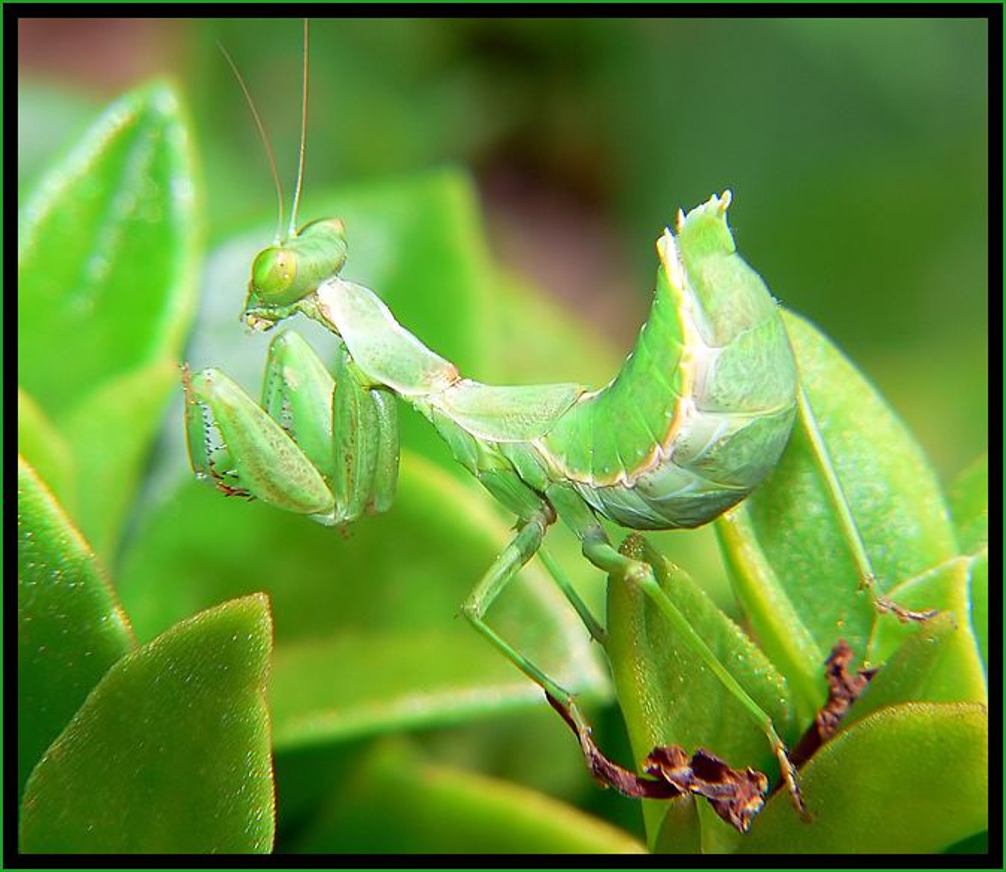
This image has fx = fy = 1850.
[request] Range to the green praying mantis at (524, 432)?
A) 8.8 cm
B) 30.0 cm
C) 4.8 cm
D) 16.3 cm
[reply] A
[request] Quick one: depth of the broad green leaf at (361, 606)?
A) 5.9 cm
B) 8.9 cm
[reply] B
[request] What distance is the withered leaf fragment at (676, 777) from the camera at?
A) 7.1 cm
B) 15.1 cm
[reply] A
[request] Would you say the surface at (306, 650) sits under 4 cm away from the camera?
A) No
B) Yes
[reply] A
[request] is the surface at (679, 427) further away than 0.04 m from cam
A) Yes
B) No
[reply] A
